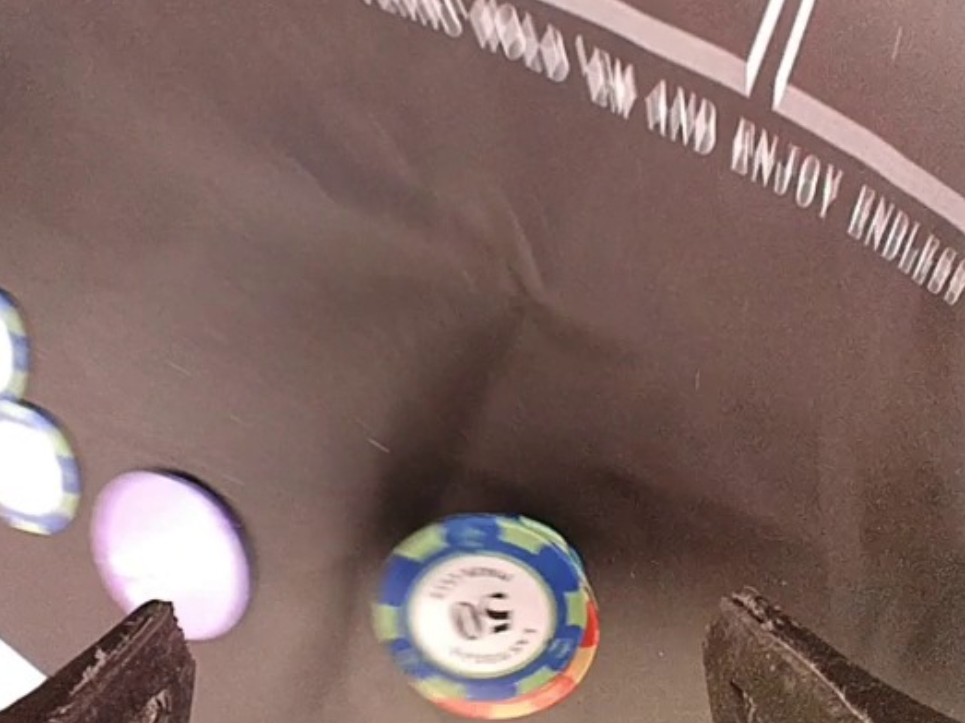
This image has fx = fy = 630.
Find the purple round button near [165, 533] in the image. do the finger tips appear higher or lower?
Lower
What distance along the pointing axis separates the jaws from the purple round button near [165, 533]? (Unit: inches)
2.0 in
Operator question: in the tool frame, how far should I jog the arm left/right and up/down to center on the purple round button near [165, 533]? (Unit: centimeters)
Left by 7.5 cm; down by 2.9 cm
